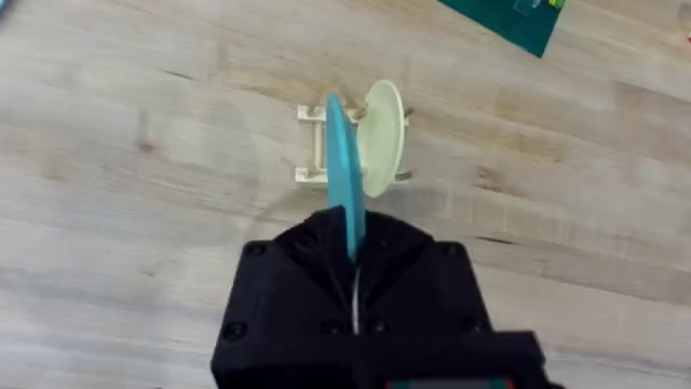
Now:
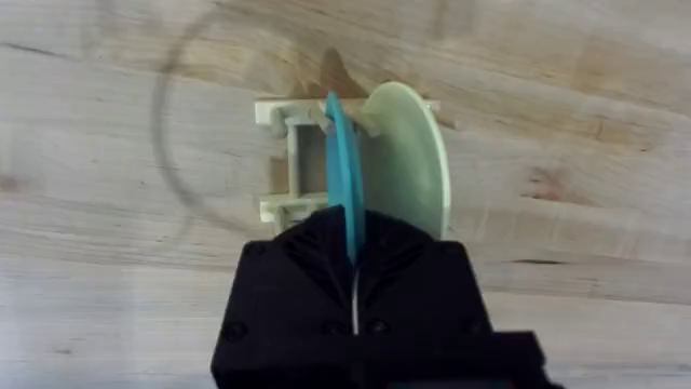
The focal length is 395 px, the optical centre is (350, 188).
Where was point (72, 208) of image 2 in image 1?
[180, 166]
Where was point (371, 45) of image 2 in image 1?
[366, 83]
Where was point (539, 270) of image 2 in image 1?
[497, 248]
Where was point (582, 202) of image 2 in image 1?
[520, 195]
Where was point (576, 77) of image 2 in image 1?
[497, 109]
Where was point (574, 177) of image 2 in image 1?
[510, 176]
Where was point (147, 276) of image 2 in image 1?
[216, 219]
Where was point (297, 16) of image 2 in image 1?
[324, 66]
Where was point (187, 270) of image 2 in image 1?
[242, 218]
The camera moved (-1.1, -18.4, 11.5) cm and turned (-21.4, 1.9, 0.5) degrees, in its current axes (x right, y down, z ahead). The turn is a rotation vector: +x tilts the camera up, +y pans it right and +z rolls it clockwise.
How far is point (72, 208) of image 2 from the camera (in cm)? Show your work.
Match in image 1: (180, 166)
Lens distortion: small
With the camera's turn undone = (180, 166) rotated by (21.4, -1.9, -0.5) degrees = (146, 7)
Parallax in y = 7 - 208 = -201 px
Pixels from centre = 7 - 188 = -181 px
Depth = (focal length × move down - pixels from centre × move ahead) / parallax = (395 × (-18.4) - (-181) × 11.5) / (-201) = (-7268 - (-2081.5)) / (-201) = -5186.5 / (-201) = 25.8 cm
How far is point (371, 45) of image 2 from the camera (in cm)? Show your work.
Match in image 1: (366, 83)
Lens distortion: small
With the camera's turn undone = (366, 83) rotated by (21.4, -1.9, -0.5) degrees = (353, -102)
Parallax in y = -102 - 45 = -147 px
Pixels from centre = -102 - 188 = -290 px
Depth = (focal length × move down - pixels from centre × move ahead) / parallax = (395 × (-18.4) - (-290) × 11.5) / (-147) = (-7268 - (-3335)) / (-147) = -3933 / (-147) = 26.8 cm
